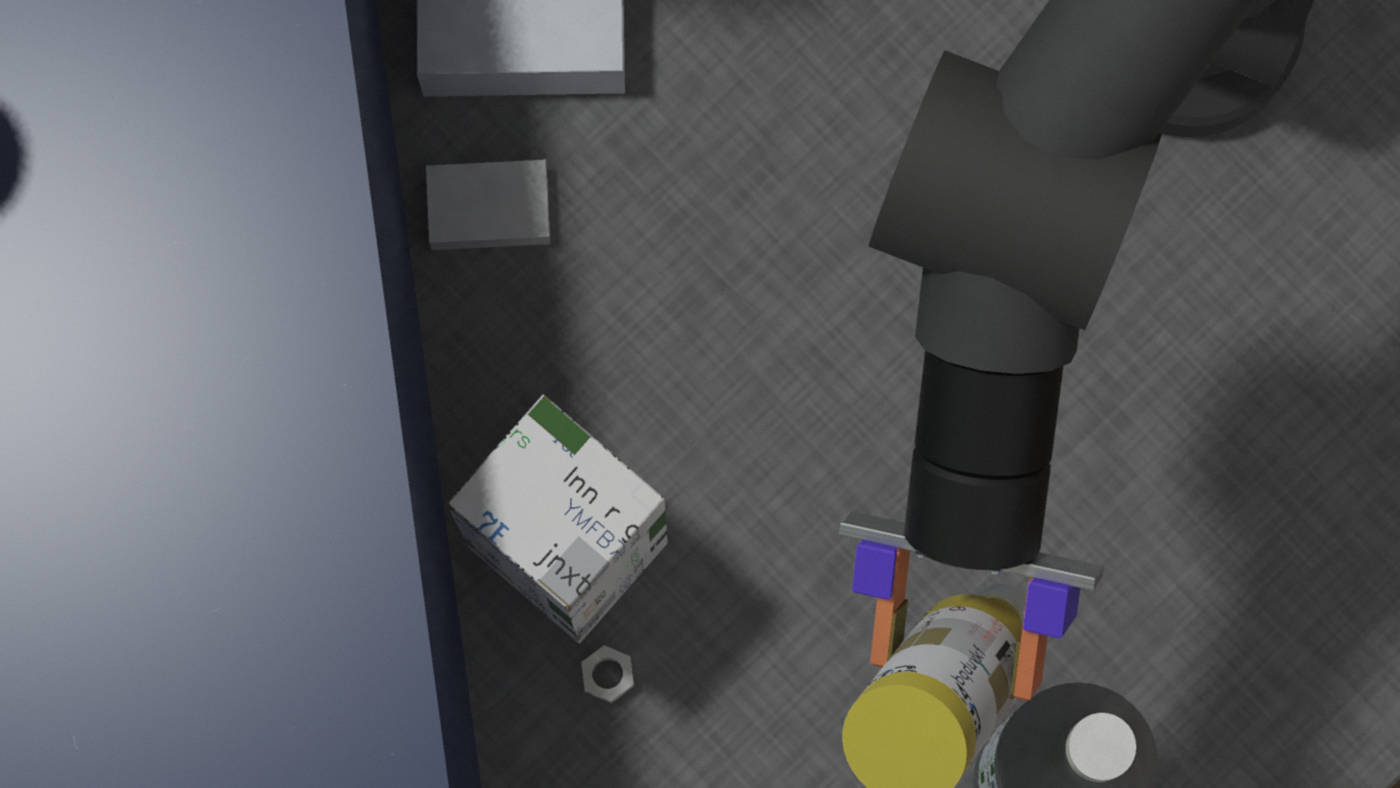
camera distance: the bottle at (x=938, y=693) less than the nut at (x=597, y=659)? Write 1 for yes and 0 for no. 1
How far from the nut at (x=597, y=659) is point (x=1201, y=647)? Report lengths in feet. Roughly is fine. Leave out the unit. 1
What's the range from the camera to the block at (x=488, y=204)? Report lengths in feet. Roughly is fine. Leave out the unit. 7
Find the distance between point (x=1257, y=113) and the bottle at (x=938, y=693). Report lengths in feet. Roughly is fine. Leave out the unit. 2
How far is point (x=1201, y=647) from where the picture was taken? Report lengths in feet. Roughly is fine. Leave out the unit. 7
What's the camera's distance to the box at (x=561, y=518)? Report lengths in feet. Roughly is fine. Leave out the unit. 6
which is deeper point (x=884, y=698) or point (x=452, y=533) point (x=452, y=533)
